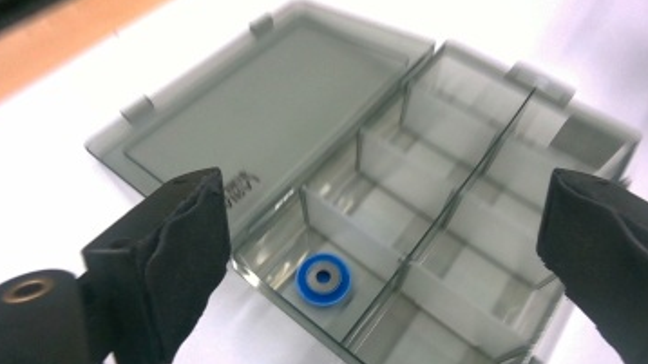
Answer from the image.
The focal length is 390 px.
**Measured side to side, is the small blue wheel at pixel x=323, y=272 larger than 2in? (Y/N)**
N

